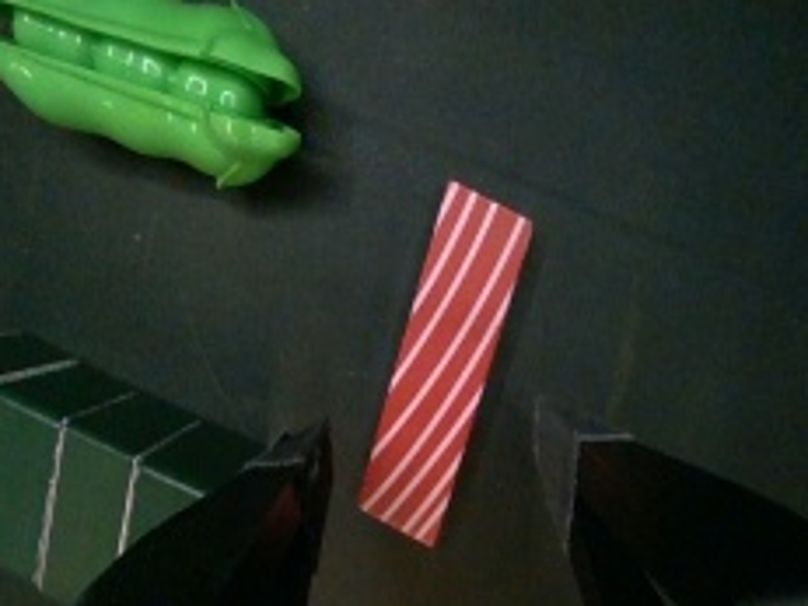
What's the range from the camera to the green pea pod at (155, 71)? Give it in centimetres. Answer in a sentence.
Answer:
The depth of the green pea pod at (155, 71) is 12.9 centimetres.
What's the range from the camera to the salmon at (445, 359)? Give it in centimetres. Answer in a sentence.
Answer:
The depth of the salmon at (445, 359) is 14.0 centimetres.
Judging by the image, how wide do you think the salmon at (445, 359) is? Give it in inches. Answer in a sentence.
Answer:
Side to side, the width of the salmon at (445, 359) is about 0.9 inches.
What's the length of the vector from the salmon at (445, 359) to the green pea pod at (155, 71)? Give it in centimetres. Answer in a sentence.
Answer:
The green pea pod at (155, 71) lies at a distance from the salmon at (445, 359) of about 8.7 centimetres.
